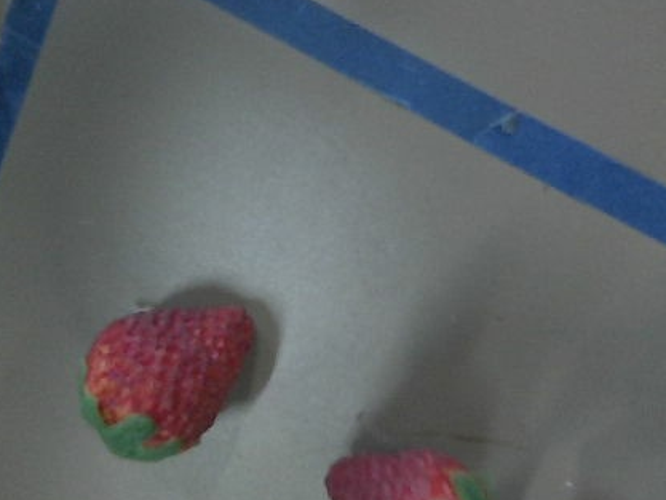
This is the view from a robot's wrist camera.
Find the depth of the surface at (x=558, y=304). Reply in plain English. Answer: Along the camera's viewing axis, the surface at (x=558, y=304) is 15.1 centimetres out.
At what distance from the camera does the surface at (x=612, y=277) appear? Reply in plain English. Answer: Relative to the camera, the surface at (x=612, y=277) sits at a depth of 14.8 centimetres.
Which of the surface at (x=79, y=425) and the surface at (x=355, y=87) is at the greater distance from the camera? Reply in plain English. Answer: Comparing the surface at (x=355, y=87) and the surface at (x=79, y=425), the more distant object is the surface at (x=79, y=425).
Is the surface at (x=16, y=80) more than 10 centimetres from where the picture was taken? Answer yes or no. Answer: yes
Next, the distance between the surface at (x=403, y=385) and the surface at (x=612, y=277). Reply in plain English. Answer: Measured in 3D, the distance from the surface at (x=403, y=385) to the surface at (x=612, y=277) is 4.9 centimetres.
What's the straight distance from the surface at (x=79, y=425) over to the surface at (x=16, y=80)? Reply in plain English. Answer: The estimated distance from the surface at (x=16, y=80) to the surface at (x=79, y=425) is 8.2 centimetres.
